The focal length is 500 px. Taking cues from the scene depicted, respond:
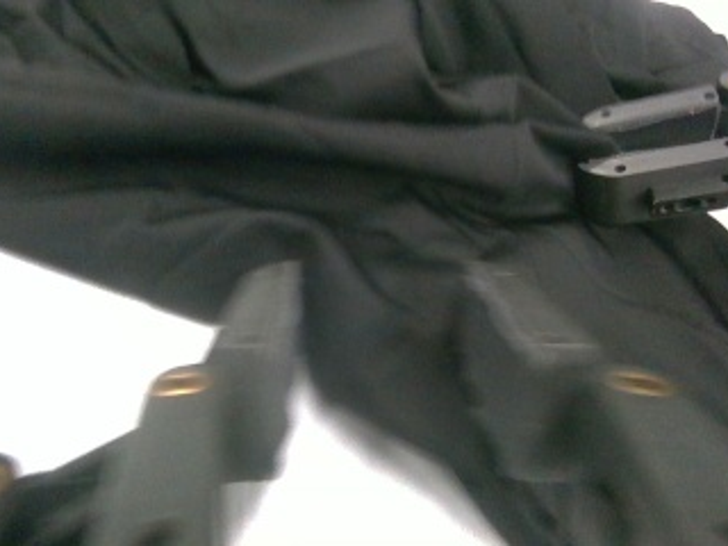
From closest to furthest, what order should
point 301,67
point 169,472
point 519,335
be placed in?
1. point 169,472
2. point 519,335
3. point 301,67

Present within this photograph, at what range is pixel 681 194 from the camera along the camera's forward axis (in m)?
0.149

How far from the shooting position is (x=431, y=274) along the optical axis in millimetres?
134

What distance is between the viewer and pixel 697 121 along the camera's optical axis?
0.568ft

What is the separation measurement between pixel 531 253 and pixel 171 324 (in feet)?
0.369

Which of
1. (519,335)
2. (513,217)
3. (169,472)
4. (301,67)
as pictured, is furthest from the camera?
(513,217)

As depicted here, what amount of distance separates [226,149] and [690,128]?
0.512 ft

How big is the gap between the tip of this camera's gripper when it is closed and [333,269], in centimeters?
1.4

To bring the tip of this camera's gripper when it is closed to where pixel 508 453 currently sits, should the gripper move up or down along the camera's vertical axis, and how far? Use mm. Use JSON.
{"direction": "down", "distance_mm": 22}

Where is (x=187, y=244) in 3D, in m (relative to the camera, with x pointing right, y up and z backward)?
(-0.039, 0.006, -0.107)

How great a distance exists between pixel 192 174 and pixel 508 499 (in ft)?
0.340

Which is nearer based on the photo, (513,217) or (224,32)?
(224,32)

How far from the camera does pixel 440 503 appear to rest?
0.103 meters

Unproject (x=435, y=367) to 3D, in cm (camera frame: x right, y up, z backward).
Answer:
(1.6, -2.2, -11.4)

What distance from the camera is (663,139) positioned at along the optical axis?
0.179 meters

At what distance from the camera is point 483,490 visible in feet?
0.344

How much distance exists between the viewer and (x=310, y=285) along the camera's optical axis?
115 millimetres

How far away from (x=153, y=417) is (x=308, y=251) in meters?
0.066

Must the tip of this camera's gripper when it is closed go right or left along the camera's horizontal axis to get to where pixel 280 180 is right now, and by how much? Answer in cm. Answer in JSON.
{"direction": "left", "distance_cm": 2.5}

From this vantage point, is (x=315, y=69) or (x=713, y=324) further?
(x=713, y=324)

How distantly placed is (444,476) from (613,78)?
0.565ft

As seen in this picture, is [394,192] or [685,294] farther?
[685,294]

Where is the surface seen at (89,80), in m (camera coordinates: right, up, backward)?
(-0.064, 0.045, -0.111)

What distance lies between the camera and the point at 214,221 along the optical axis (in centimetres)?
11.2

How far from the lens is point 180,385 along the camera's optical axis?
2.63 inches

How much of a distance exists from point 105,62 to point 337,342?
97 millimetres

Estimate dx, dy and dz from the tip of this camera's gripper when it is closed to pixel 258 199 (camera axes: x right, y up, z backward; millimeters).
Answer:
(-30, 27, -14)
